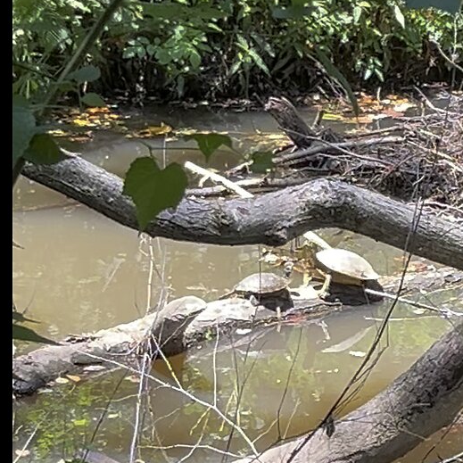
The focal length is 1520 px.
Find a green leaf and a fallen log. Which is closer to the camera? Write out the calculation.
Green leaf: at (153, 188), depth ≈ 218.6 cm
Fallen log: at (343, 214), depth ≈ 419.8 cm
Comparison: 218.6 < 419.8
Closer to the camera: green leaf
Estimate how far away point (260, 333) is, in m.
4.790
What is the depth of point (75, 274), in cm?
506.5
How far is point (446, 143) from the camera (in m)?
5.938
